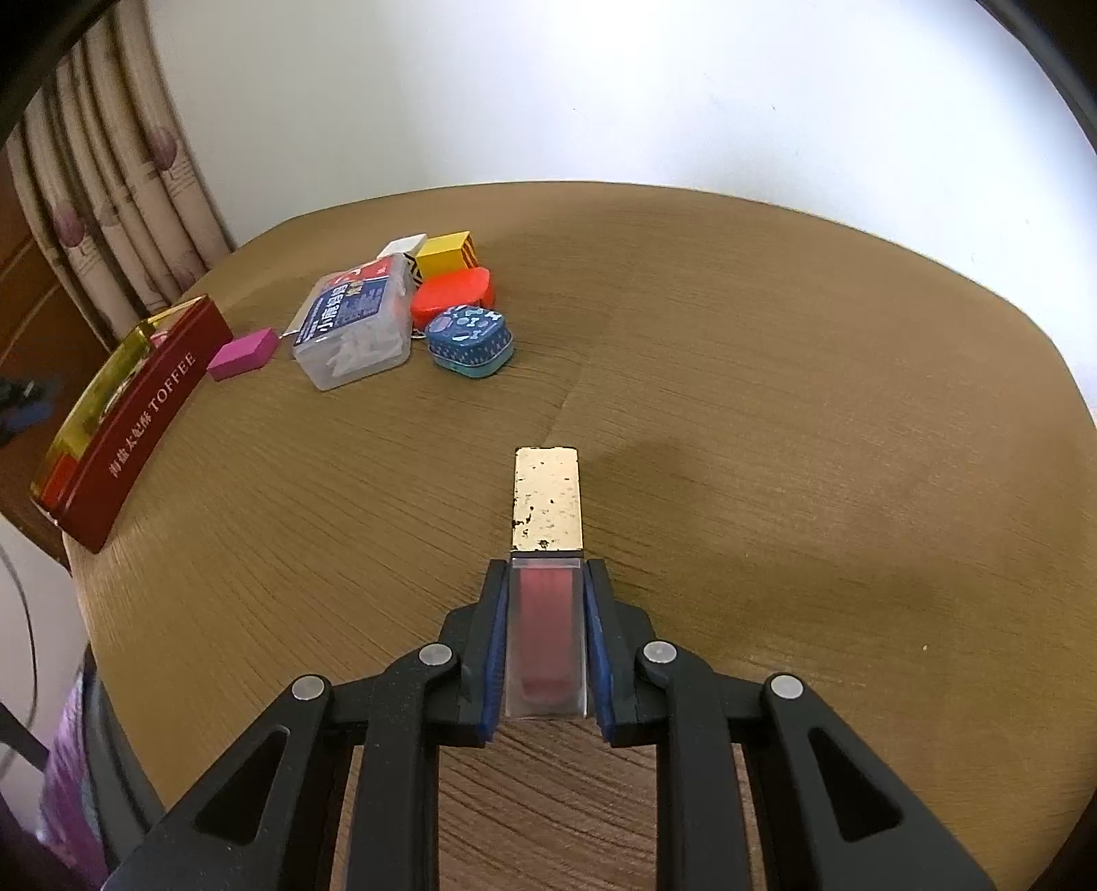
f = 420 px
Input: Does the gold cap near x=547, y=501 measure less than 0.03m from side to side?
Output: Yes
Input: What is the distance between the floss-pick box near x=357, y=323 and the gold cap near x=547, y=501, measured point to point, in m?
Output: 0.140m
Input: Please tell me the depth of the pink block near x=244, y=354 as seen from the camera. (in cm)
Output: 23.1cm
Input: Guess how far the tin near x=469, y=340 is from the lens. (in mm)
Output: 174mm
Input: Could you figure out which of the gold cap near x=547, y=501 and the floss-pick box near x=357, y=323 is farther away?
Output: The floss-pick box
